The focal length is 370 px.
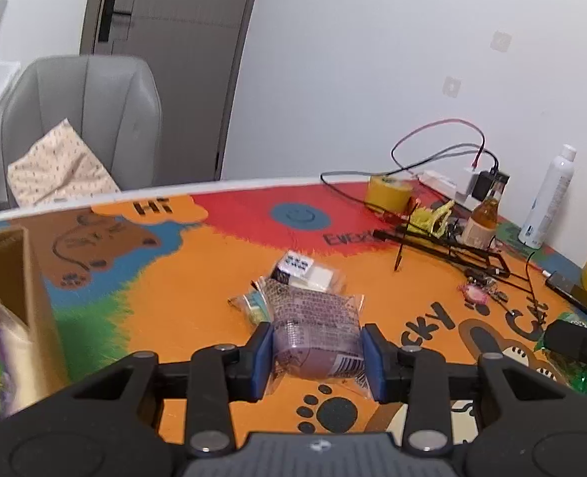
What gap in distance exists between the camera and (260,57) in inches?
67.58

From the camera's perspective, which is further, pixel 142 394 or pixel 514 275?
pixel 514 275

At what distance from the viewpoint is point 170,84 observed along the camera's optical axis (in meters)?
1.776

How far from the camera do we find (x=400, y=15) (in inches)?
39.98

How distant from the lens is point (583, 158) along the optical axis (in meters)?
0.647

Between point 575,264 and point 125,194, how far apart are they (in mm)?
933

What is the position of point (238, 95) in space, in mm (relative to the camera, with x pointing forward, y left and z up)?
(1940, 308, 783)

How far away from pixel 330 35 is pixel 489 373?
1469mm

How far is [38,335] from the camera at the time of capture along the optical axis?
160 mm

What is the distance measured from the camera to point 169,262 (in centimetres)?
40.3

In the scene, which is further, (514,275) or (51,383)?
(514,275)

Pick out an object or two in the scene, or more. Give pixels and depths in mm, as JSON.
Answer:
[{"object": "small pale packet", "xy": [250, 304], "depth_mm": 338}, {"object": "purple packet", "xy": [316, 339], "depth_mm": 135}, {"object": "open cardboard box", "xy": [18, 279], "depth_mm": 236}, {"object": "bright cartoon-printed table", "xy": [203, 289], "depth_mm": 377}, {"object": "white bar", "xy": [311, 271], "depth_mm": 398}]

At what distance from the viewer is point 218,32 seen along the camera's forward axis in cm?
175.3

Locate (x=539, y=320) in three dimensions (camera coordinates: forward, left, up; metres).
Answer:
(0.442, -0.350, -0.117)

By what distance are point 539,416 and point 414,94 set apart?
1.128 meters

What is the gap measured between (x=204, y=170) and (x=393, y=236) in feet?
5.927

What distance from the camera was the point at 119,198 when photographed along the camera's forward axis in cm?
50.6
